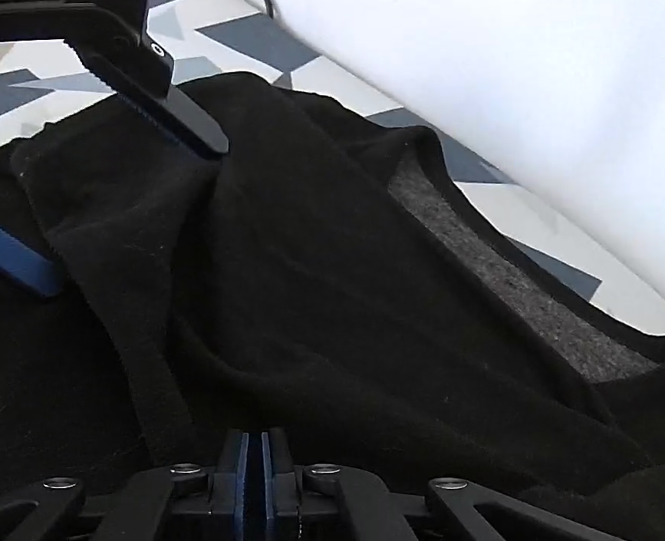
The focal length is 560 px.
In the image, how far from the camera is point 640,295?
0.347 m

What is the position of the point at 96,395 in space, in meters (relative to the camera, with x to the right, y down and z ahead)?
(-0.074, 0.039, 0.168)

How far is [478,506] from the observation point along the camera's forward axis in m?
0.082

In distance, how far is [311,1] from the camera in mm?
445

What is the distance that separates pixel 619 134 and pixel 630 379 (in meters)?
0.162

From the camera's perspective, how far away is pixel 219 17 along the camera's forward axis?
0.493m

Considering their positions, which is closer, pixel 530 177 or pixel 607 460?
pixel 607 460

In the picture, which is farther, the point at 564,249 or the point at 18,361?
the point at 564,249

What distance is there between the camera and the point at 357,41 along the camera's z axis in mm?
435

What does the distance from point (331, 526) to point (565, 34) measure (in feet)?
1.149

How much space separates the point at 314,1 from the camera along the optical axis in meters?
0.443

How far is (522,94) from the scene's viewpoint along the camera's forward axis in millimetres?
370

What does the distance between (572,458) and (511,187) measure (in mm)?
237

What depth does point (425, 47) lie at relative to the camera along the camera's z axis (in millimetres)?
403

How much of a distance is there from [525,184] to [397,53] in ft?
0.445

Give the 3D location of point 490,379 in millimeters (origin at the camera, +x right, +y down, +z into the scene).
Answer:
(67, 44, 232)

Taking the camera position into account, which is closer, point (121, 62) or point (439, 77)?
point (121, 62)
